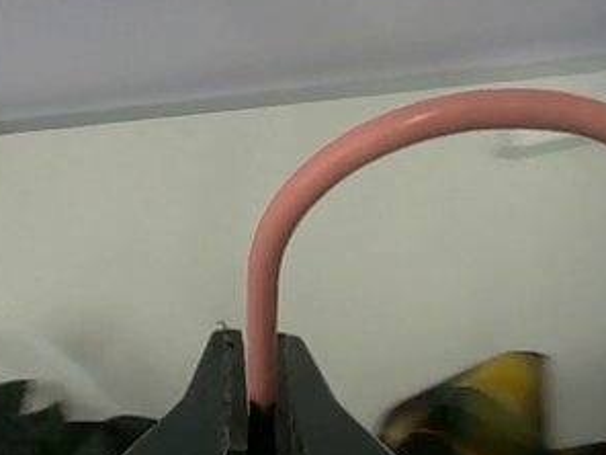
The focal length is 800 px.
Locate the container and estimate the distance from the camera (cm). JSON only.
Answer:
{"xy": [9, 355], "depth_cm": 70.0}

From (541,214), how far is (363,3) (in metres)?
0.238

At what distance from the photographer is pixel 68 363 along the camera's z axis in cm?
66.2

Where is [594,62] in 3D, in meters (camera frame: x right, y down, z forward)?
(0.257, -0.145, 0.718)

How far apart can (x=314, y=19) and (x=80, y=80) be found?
0.302m

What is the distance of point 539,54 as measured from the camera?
735 millimetres

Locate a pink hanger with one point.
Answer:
(490,121)

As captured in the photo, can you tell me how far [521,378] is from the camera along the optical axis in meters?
0.575

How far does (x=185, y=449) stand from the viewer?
0.295ft

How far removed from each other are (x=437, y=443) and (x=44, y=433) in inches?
10.64

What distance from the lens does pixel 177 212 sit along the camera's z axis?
32.33 inches

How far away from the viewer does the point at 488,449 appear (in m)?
0.511

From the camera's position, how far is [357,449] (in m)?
0.090

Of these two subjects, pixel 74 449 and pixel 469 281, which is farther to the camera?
pixel 469 281

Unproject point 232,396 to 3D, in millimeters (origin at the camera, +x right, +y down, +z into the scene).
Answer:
(-10, 23, 108)

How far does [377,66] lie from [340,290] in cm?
23.1

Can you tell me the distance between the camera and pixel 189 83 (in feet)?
2.836

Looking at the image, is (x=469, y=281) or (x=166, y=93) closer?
(x=469, y=281)
